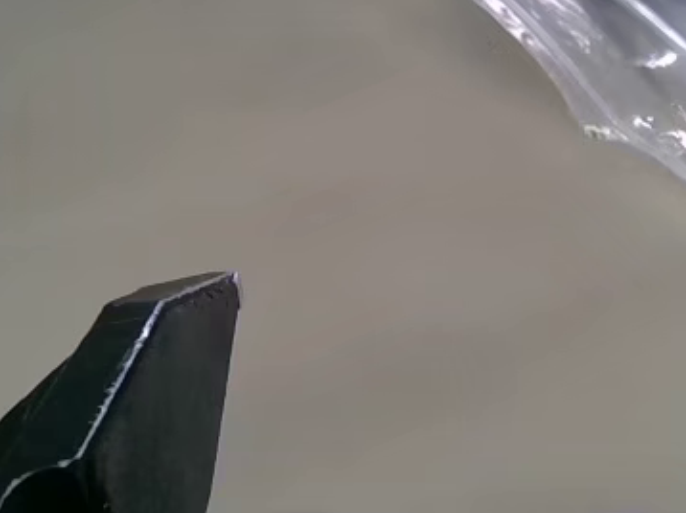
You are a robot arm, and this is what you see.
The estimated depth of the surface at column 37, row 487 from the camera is 0.060 m.
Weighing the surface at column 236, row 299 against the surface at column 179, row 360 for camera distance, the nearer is the surface at column 179, row 360.
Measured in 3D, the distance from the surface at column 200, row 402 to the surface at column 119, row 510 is 0.025 m.
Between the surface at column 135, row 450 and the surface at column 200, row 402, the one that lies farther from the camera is the surface at column 200, row 402.
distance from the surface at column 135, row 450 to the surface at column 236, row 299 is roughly 0.041 m
